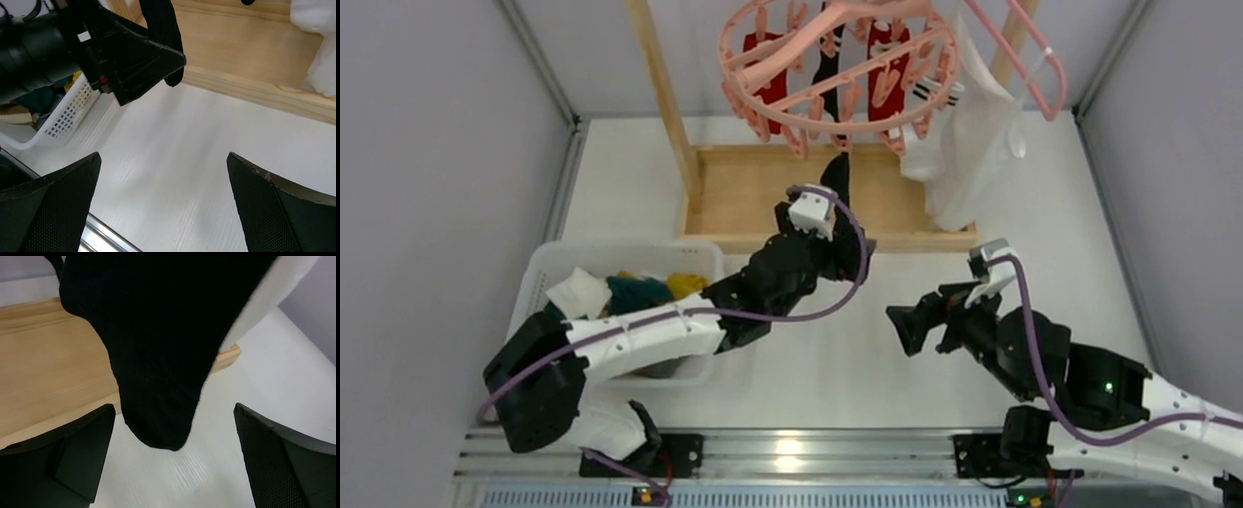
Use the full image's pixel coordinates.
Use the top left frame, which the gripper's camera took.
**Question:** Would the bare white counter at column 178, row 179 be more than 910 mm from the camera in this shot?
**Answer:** No.

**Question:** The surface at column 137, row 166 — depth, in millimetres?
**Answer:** 414 mm.

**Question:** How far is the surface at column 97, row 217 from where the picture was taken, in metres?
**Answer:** 0.390 m.

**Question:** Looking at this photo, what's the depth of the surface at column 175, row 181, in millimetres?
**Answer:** 380 mm.

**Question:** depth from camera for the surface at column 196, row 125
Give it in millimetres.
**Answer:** 418 mm.

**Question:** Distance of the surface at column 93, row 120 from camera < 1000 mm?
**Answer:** Yes.

